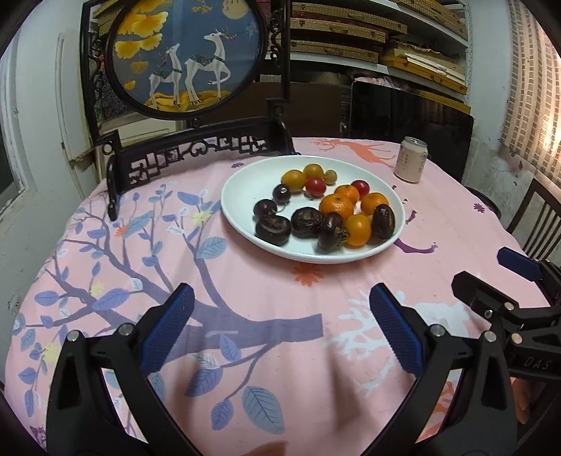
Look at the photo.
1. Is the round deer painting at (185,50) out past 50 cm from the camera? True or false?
False.
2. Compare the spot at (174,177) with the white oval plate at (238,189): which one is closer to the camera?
The white oval plate at (238,189).
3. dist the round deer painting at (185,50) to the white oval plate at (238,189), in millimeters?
273 mm.
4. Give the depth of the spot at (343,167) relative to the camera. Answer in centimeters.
37.1 cm.
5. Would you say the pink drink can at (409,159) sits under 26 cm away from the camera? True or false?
False.
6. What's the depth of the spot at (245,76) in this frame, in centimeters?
34.2 cm.
